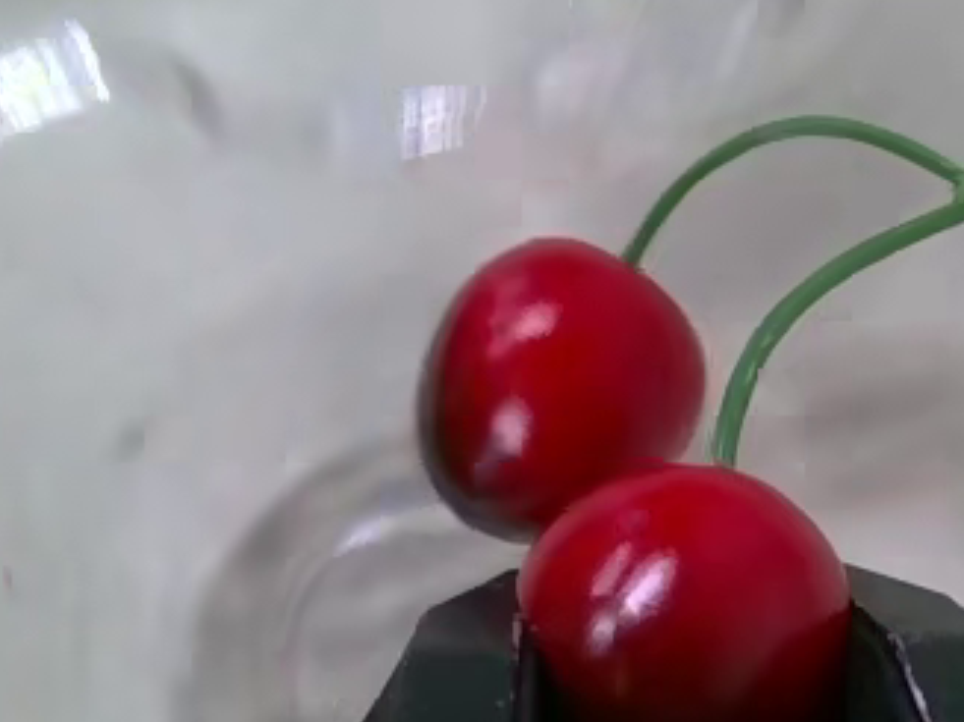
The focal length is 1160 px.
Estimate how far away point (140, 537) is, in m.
0.161
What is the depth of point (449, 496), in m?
0.119
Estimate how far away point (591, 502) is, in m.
0.085
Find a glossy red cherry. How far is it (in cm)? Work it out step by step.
Pixel: (564, 363)
Edge pixels: (423, 444), (677, 307)
Apparent span = √((677 − 423)² + (444 − 307)²) = 289 px
Actual span ≈ 2.9 cm
Distance from the camera = focal length × actual span ÷ apparent span = 1160 × 2.9 ÷ 289 = 11.6 cm
